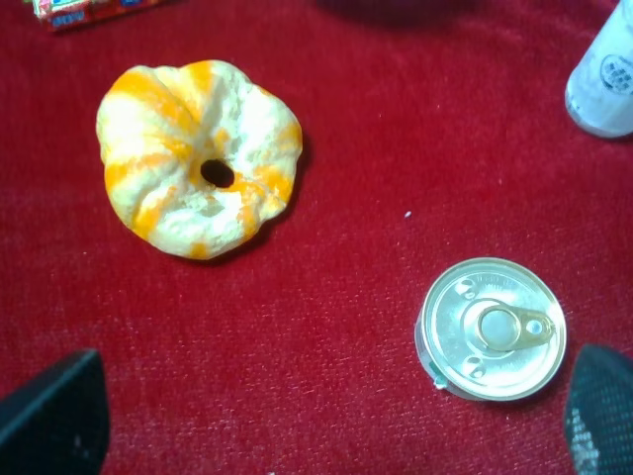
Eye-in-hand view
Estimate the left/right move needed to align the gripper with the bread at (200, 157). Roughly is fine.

Left 7 centimeters.

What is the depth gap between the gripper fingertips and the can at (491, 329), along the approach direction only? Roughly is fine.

14 centimeters.

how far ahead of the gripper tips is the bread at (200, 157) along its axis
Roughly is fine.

20 centimeters.

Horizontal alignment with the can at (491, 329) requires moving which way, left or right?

Right.

